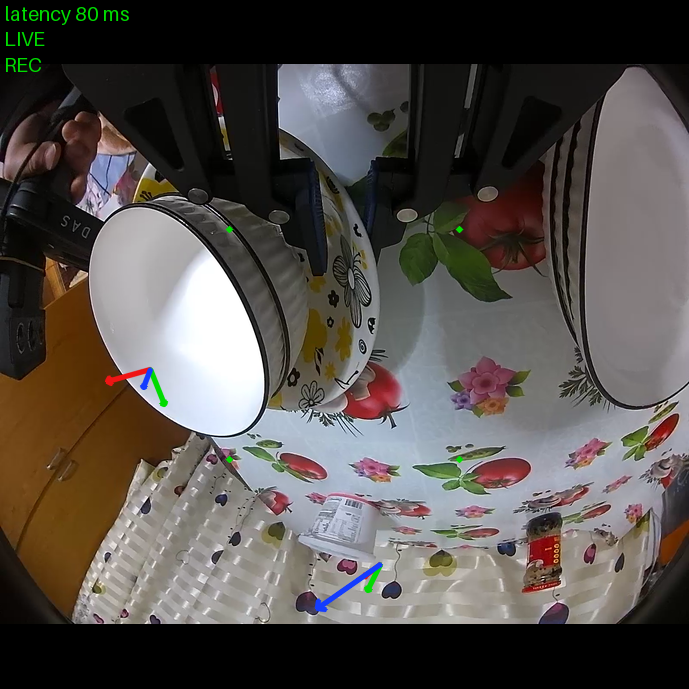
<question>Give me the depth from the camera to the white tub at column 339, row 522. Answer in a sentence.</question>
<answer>The depth of the white tub at column 339, row 522 is 30.0cm.</answer>
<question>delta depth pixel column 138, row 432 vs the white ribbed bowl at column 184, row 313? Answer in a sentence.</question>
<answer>Subtracting the depth of the white ribbed bowl at column 184, row 313 from that of pixel column 138, row 432 gives 53.4cm.</answer>
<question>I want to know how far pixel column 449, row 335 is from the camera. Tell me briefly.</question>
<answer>The depth at pixel column 449, row 335 is 15.7cm.</answer>
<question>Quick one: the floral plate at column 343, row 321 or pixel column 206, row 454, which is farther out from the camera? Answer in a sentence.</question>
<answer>Between pixel column 206, row 454 and the floral plate at column 343, row 321, the greater distance from the camera belongs to pixel column 206, row 454.</answer>
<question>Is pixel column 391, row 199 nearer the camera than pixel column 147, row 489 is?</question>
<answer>yes</answer>
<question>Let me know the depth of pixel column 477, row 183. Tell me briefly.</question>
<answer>Pixel column 477, row 183 is at a depth of 5.9cm.</answer>
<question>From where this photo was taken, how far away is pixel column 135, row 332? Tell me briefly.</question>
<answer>The depth of pixel column 135, row 332 is 12.2cm.</answer>
